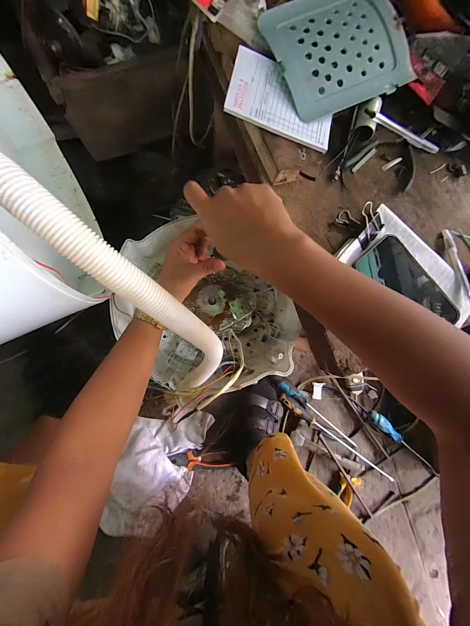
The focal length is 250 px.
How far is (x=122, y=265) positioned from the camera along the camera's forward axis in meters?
0.21

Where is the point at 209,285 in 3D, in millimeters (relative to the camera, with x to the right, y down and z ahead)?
(-55, -59, 530)

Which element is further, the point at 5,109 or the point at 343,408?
the point at 343,408

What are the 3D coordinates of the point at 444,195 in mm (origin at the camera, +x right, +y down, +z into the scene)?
(332, -186, 388)

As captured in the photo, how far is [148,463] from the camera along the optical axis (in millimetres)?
562

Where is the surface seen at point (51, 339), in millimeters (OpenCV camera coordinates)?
(-456, 67, 611)

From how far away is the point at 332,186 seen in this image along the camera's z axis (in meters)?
0.37

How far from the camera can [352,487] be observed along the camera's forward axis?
0.63m

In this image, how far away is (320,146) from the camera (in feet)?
1.10

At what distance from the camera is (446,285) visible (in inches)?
14.44

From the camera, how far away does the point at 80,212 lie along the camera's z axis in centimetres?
49.0

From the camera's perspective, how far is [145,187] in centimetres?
64.7

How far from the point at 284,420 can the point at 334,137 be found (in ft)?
2.05

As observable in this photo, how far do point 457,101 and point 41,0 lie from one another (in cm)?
68.0

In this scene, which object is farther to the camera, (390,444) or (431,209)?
(390,444)

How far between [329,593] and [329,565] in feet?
0.06

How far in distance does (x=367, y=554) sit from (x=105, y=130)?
0.78 m

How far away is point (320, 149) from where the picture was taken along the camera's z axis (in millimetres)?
338

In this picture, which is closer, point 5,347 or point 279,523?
point 279,523

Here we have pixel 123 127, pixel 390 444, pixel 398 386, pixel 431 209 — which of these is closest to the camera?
pixel 398 386

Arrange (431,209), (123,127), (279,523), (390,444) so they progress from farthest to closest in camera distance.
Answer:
(390,444)
(123,127)
(431,209)
(279,523)

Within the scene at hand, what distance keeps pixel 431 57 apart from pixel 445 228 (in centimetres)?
23.9

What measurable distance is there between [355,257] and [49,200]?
0.36 metres
